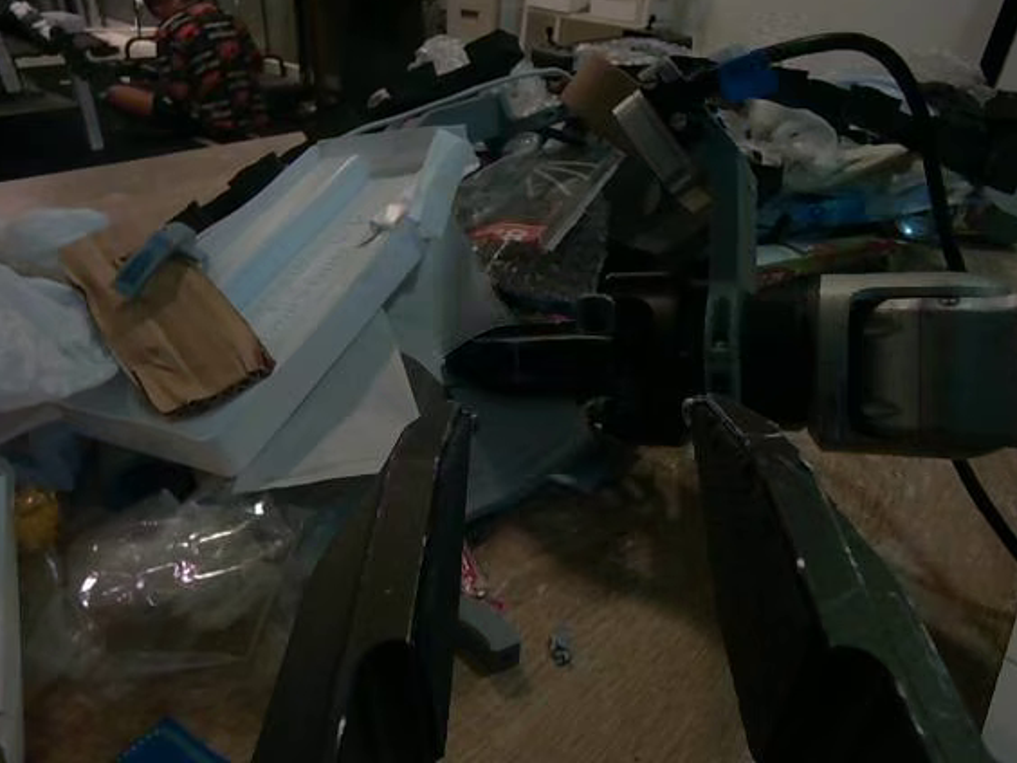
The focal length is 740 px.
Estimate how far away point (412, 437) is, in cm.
9.2
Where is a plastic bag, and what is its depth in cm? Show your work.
Pixel: (172, 581)
Edges: (71, 594), (282, 567)
Apparent size = sqrt((282 - 71)^2 + (594 - 567)^2) = 213 px
True size: about 6.1 cm
Depth = focal length * true size / apparent size = 740 * 6.1 / 213 = 21.2 cm
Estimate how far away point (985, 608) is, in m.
0.28
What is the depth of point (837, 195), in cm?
55.1
